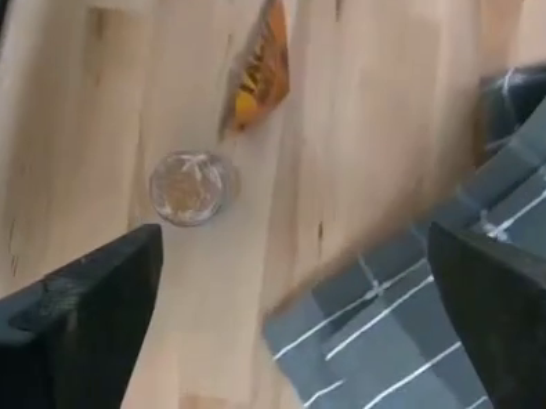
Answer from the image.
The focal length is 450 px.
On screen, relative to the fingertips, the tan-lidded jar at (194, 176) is higher.
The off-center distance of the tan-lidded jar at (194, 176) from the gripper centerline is 4 cm to the left.
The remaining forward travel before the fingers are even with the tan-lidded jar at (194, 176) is 11 cm.
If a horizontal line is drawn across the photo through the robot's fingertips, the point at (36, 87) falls above it.
